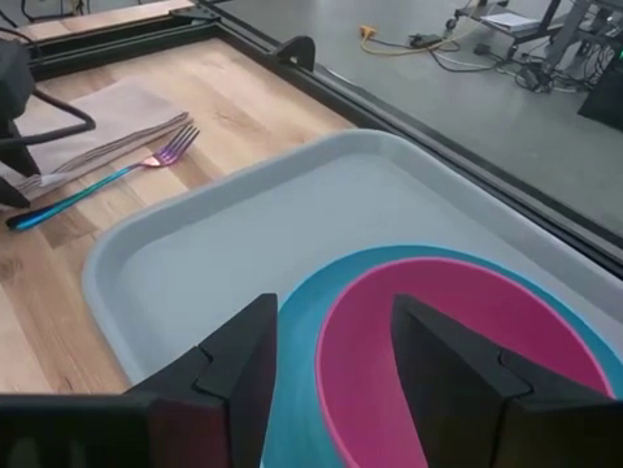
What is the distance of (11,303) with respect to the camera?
30.7 centimetres

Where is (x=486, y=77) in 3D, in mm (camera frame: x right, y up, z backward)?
(1102, 989, -2703)

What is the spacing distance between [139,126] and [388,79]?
2.316 meters

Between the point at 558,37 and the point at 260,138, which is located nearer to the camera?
the point at 260,138

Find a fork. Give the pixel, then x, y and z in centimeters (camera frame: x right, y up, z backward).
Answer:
(162, 159), at (-15.8, 7.9, -44.2)

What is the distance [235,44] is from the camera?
2.114 feet

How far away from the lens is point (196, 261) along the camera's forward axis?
350 millimetres

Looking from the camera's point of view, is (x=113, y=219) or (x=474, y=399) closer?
(x=474, y=399)

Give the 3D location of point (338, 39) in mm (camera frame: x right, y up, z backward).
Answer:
(179, 1322, -2884)

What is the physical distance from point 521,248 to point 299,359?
9.69 inches

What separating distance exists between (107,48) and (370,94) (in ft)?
6.487

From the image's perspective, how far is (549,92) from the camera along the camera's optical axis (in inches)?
103.88

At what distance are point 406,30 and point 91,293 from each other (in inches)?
129.14

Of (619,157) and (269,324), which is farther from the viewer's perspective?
(619,157)

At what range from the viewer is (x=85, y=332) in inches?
11.72

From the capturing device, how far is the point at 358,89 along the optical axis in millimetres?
2391

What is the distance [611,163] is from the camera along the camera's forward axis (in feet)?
7.141

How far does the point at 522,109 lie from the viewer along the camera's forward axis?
2456mm
